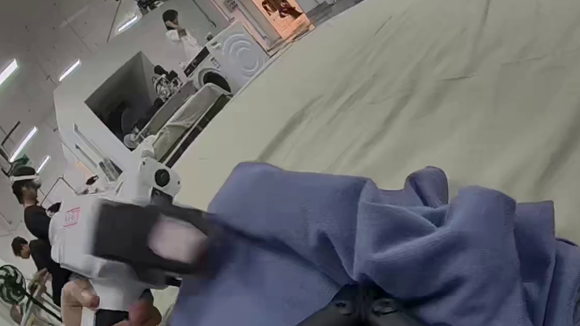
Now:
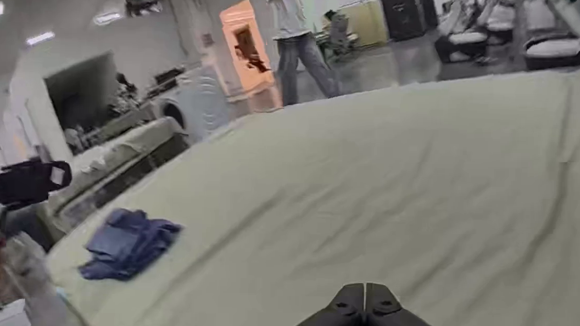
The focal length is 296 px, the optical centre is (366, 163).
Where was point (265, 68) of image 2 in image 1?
[298, 12]
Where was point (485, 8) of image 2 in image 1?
out of view
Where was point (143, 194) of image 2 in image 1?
[183, 162]
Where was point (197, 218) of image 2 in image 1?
[228, 162]
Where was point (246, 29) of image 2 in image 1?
out of view
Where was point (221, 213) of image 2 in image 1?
[246, 150]
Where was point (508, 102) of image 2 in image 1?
out of view
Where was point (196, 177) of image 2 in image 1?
[228, 124]
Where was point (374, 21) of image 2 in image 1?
out of view
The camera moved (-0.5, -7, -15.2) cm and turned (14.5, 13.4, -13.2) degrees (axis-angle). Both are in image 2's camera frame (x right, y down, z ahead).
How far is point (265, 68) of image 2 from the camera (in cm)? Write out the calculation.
In image 1: (298, 12)
Lens distortion: too large to triangulate
Depth ≈ 742.8 cm
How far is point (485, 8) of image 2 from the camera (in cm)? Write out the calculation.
In image 1: out of view, so can't triangulate
Depth ≈ 421.3 cm
